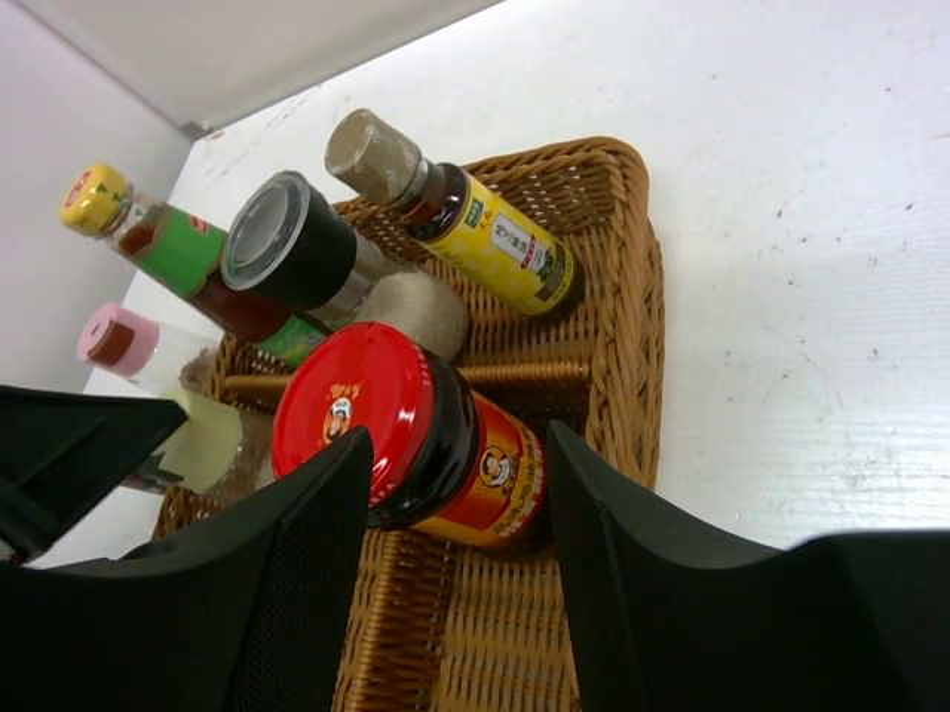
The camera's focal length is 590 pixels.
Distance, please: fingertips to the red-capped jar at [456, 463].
Estimated at 42 millimeters.
